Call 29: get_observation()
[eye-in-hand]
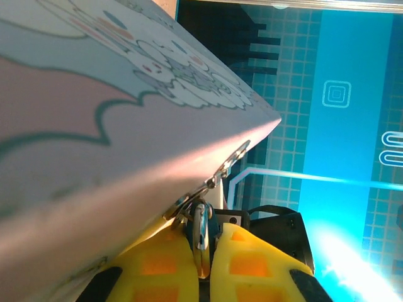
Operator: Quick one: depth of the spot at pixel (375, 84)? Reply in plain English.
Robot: The depth at the spot at pixel (375, 84) is 26.8in.
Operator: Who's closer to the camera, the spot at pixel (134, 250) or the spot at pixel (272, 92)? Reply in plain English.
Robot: Between the spot at pixel (134, 250) and the spot at pixel (272, 92), the one more in the foreground is the spot at pixel (134, 250).
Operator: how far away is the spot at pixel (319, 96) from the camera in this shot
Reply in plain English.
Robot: The spot at pixel (319, 96) lies at roughly 27.4in from the camera.
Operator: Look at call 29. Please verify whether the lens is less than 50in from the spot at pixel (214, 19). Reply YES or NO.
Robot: YES
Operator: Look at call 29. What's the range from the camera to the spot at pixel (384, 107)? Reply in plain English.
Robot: The depth of the spot at pixel (384, 107) is 26.8in.
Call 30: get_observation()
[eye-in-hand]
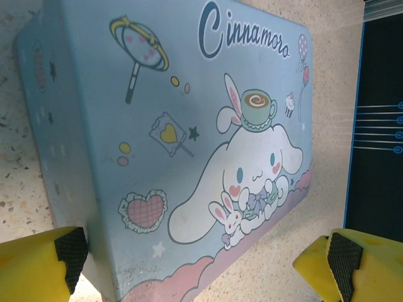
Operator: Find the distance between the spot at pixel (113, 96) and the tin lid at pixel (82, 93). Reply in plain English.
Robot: Taking depth into account, the spot at pixel (113, 96) and the tin lid at pixel (82, 93) are 0.3in apart.
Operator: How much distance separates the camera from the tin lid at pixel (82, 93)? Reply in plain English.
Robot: The z-distance from the camera to the tin lid at pixel (82, 93) is 2.7in.
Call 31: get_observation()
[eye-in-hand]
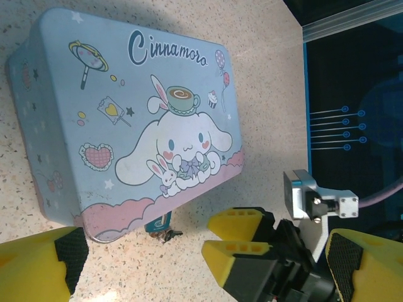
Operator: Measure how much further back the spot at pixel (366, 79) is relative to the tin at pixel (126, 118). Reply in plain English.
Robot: The front-to-back separation from the tin at pixel (126, 118) back to the spot at pixel (366, 79) is 20.4in.
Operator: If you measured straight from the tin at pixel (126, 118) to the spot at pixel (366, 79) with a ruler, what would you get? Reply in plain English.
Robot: As the crow flies, the tin at pixel (126, 118) to the spot at pixel (366, 79) is 29.2in.
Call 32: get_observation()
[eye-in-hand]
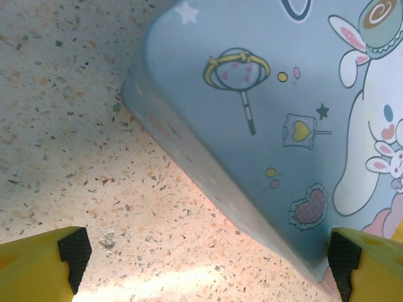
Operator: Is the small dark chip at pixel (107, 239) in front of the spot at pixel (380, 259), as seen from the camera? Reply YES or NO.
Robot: NO
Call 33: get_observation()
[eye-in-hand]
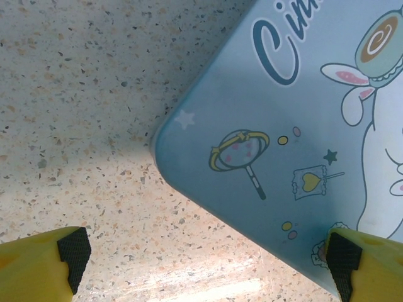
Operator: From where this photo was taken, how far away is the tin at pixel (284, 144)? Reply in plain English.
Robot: From the lens, the tin at pixel (284, 144) is about 3.5in away.
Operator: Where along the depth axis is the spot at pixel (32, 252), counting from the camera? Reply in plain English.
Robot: The picture puts the spot at pixel (32, 252) at a depth of 2.8in.
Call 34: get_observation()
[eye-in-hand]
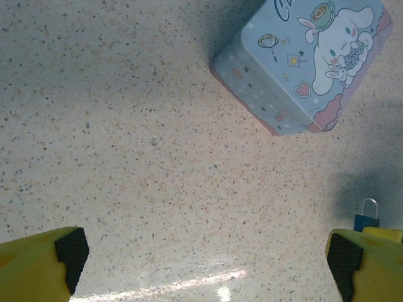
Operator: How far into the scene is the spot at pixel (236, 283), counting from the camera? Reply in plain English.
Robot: The picture puts the spot at pixel (236, 283) at a depth of 10.8in.
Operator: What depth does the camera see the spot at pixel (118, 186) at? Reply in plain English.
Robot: The estimated depth of the spot at pixel (118, 186) from the camera is 9.3in.
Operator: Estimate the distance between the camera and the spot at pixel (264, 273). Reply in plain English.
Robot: The depth at the spot at pixel (264, 273) is 11.3in.
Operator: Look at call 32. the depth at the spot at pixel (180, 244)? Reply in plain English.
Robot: The spot at pixel (180, 244) sits 5.8in from the camera.
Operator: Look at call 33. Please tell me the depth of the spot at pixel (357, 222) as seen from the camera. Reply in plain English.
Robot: The spot at pixel (357, 222) sits 4.0in from the camera.
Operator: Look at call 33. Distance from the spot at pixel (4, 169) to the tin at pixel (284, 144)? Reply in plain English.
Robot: Measured in 3D, the distance from the tin at pixel (284, 144) to the spot at pixel (4, 169) is 5.5in.
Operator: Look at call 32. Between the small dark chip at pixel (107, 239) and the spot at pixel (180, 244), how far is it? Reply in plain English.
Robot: The straight-line distance between the spot at pixel (180, 244) and the small dark chip at pixel (107, 239) is 1.6in.
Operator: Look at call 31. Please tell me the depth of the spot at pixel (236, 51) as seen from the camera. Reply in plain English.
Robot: The z-distance from the camera to the spot at pixel (236, 51) is 16.2in.
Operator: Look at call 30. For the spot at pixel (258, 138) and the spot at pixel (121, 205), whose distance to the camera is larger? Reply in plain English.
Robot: In terms of distance to the camera, between the spot at pixel (258, 138) and the spot at pixel (121, 205) the larger belongs to the spot at pixel (258, 138).
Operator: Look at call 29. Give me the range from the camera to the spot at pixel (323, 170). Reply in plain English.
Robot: The spot at pixel (323, 170) has a depth from the camera of 27.6in.
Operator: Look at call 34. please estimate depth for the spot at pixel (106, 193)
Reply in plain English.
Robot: The camera is separated from the spot at pixel (106, 193) by 9.2in.
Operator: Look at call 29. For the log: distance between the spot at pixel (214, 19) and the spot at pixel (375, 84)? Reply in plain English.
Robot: The distance of the spot at pixel (214, 19) from the spot at pixel (375, 84) is about 19.4in.
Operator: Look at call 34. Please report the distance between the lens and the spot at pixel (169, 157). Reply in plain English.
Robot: The camera is separated from the spot at pixel (169, 157) by 10.1in.
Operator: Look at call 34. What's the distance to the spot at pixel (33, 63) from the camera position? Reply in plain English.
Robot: From where the picture was taken, the spot at pixel (33, 63) is about 8.6in away.
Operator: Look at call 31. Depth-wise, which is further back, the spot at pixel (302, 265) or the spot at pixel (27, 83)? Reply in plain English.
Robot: Measured from the camera, the farther of the spot at pixel (302, 265) and the spot at pixel (27, 83) is the spot at pixel (302, 265).
